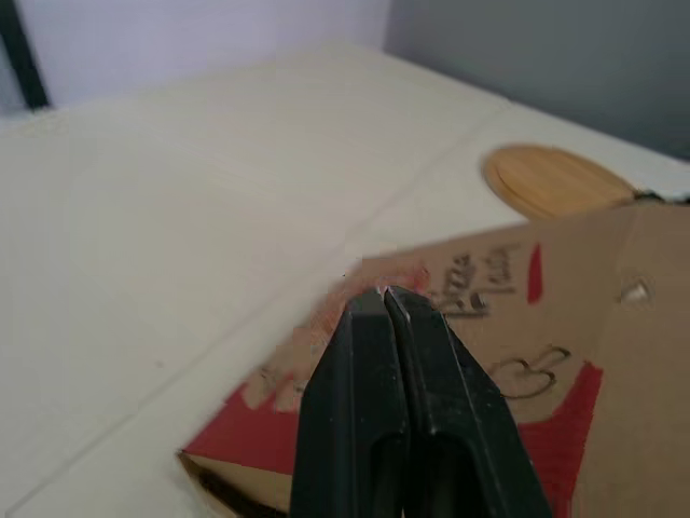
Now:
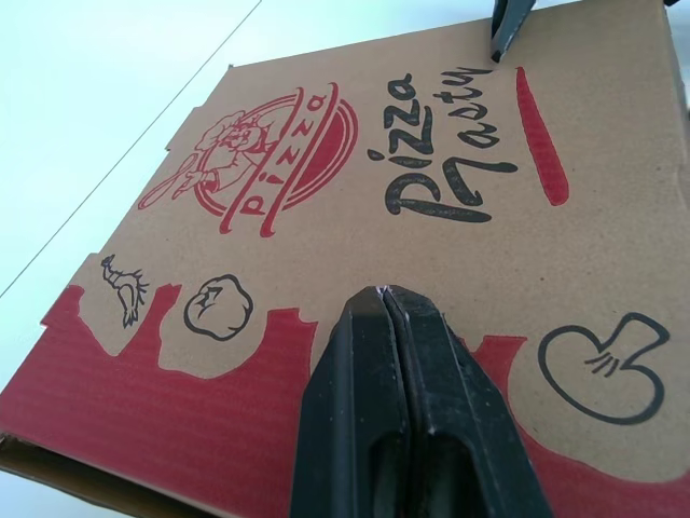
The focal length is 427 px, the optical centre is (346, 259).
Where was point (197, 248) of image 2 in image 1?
hidden
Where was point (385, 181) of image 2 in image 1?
hidden
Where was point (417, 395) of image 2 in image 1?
on the gripper
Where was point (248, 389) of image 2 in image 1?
out of view
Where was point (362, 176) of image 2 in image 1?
hidden
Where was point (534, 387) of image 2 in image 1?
out of view
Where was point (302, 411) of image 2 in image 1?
on the gripper
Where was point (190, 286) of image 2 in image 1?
hidden
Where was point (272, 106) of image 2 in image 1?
hidden
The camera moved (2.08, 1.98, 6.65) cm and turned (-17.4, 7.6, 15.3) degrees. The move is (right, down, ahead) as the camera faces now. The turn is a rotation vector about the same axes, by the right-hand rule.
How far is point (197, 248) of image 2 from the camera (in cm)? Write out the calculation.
Match in image 1: hidden, so can't triangulate
Depth by eye ≈ 13.9 cm
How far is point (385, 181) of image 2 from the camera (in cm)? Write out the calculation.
Match in image 1: hidden, so can't triangulate
Depth by eye ≈ 12.9 cm
